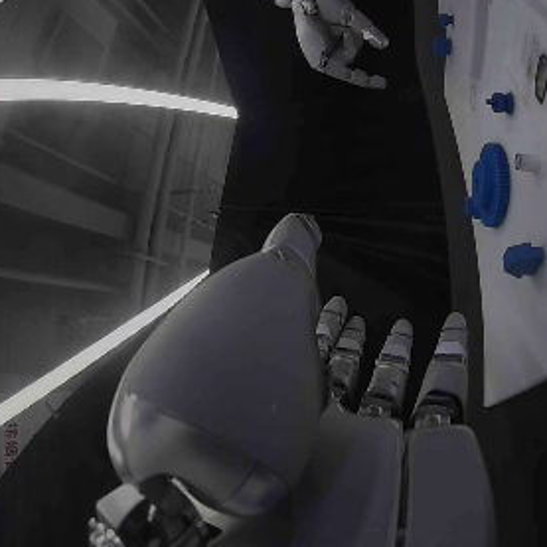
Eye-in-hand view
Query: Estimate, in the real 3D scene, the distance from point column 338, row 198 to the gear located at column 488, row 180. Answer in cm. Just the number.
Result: 97
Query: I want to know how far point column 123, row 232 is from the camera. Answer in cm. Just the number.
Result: 203
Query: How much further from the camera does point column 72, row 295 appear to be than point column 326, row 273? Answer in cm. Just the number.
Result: 99
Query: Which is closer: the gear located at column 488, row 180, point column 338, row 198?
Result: gear located at column 488, row 180
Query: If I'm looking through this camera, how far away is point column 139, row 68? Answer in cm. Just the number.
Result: 226
